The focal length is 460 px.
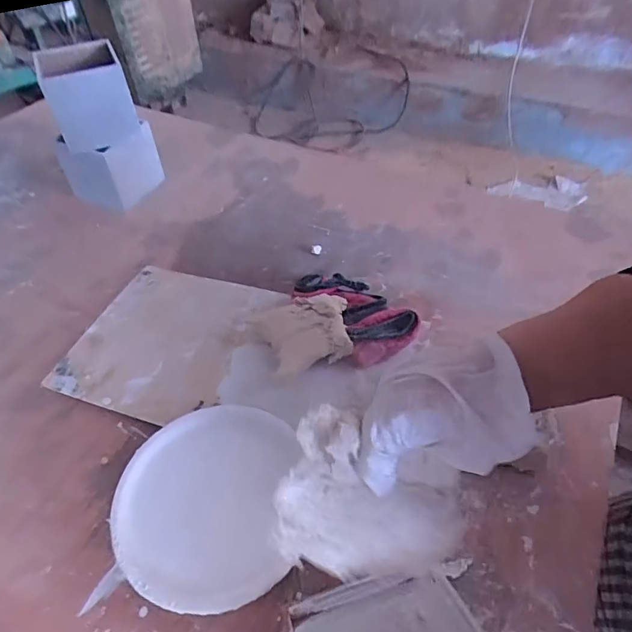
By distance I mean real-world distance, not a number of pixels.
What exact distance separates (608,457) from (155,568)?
43.2 cm

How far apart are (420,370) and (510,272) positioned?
0.43 metres

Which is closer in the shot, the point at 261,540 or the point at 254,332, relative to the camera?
the point at 261,540

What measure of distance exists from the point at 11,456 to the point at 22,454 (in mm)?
12

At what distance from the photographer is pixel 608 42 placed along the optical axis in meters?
1.78

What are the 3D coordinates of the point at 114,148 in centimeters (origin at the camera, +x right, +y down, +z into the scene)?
(-32.1, -26.6, 73.4)

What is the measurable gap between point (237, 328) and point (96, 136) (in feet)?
1.30

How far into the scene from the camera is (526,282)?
620 mm

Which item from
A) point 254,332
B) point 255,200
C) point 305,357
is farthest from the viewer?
point 255,200

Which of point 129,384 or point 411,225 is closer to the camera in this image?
point 129,384

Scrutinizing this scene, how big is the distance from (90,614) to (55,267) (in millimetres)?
517

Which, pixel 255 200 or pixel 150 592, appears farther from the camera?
pixel 255 200

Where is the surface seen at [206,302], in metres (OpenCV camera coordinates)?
(-0.150, -0.019, 0.632)

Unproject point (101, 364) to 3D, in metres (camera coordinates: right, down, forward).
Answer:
(-0.260, 0.059, 0.557)

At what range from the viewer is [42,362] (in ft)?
1.85

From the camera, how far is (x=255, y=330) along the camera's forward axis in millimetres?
584

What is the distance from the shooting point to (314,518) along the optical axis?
10.67 inches

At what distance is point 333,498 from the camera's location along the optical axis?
0.883 feet

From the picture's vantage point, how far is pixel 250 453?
42.8 cm

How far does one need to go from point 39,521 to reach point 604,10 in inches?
89.14

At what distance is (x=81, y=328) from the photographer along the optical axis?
61.4 cm

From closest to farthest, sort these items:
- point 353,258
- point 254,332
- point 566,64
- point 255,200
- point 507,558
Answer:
point 507,558, point 254,332, point 353,258, point 255,200, point 566,64

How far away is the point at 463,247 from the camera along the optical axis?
67.3 centimetres
